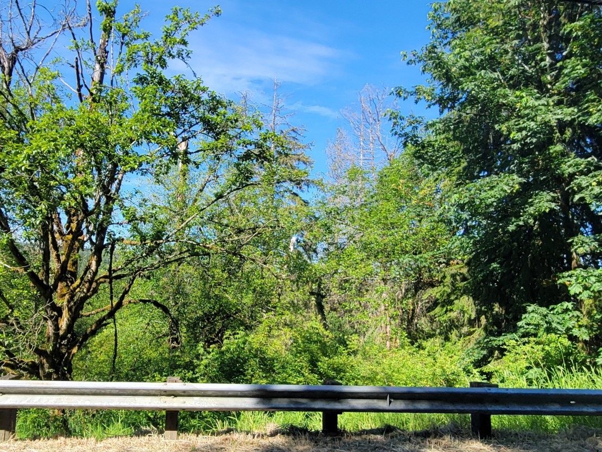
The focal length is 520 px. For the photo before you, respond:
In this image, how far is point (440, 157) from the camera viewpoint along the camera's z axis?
16.3 metres

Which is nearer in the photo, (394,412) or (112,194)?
(394,412)

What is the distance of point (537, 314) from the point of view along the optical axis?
13165 mm

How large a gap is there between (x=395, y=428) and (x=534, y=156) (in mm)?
10574

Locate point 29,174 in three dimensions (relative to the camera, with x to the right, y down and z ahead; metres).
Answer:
(-4.09, -0.78, 7.55)

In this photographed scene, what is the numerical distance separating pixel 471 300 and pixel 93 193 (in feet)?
43.2

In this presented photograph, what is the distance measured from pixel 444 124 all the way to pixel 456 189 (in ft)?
6.56

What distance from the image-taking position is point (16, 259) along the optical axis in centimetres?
894

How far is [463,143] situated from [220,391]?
13144mm

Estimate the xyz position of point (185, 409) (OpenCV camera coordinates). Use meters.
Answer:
(-0.89, 1.41, 3.94)

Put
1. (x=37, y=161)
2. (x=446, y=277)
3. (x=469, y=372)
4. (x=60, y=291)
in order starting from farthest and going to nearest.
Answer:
1. (x=446, y=277)
2. (x=469, y=372)
3. (x=60, y=291)
4. (x=37, y=161)

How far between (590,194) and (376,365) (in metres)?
5.90

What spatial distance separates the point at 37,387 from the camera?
3.78 metres

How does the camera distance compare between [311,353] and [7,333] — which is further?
[311,353]

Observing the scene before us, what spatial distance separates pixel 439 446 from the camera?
394 cm

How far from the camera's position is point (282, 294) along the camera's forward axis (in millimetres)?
11651

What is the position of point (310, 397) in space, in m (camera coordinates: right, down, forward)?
(0.07, 1.32, 3.98)

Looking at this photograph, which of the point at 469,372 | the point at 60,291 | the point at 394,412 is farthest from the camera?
the point at 469,372

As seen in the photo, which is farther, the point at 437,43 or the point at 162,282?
the point at 437,43

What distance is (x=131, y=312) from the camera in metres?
13.2

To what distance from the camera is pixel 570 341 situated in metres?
13.1

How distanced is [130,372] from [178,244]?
499 cm

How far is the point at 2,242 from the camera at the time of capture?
300 inches
